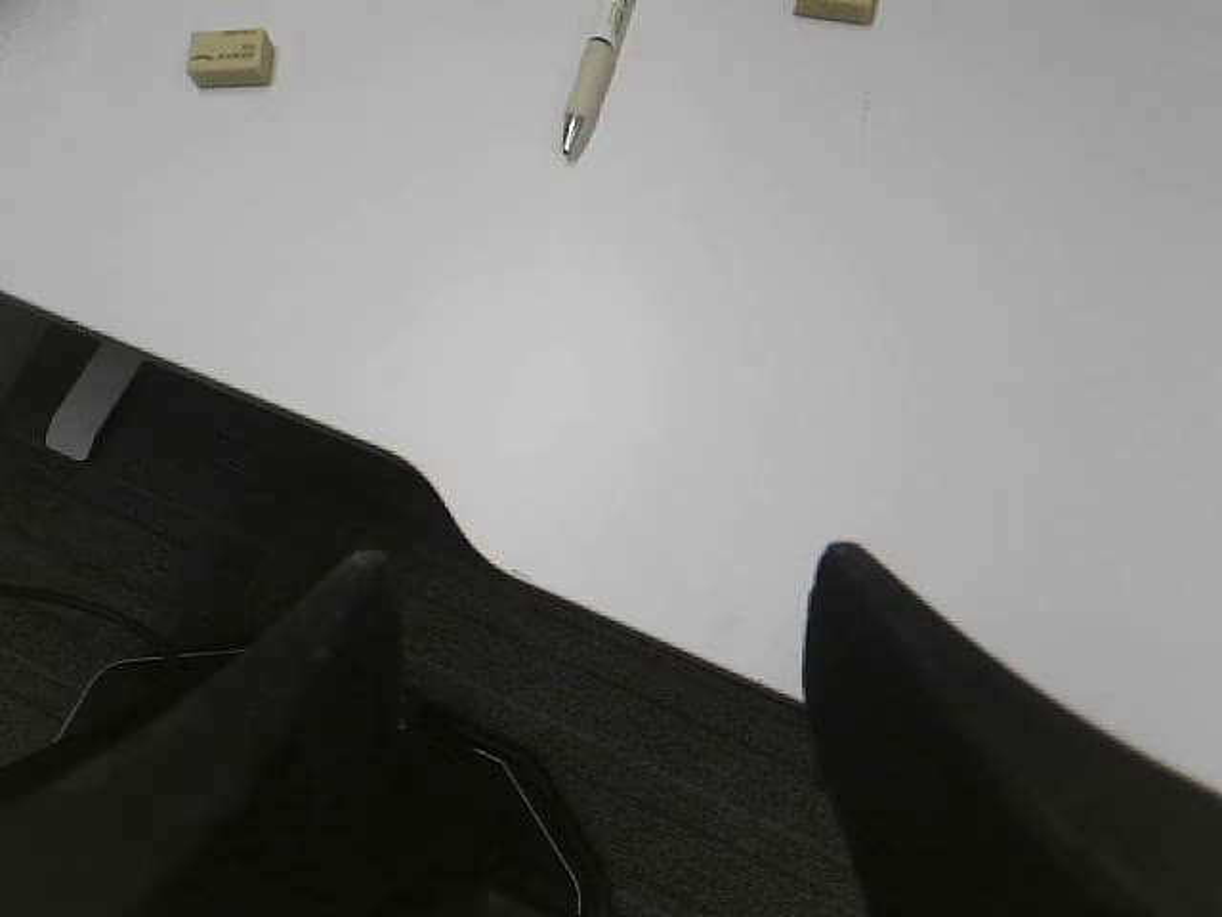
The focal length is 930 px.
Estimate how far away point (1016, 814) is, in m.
0.067
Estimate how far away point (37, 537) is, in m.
1.044
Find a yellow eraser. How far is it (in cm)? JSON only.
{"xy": [226, 58], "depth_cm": 39.9}
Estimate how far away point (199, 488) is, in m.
1.053
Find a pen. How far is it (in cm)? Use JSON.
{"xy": [600, 56], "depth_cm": 39.2}
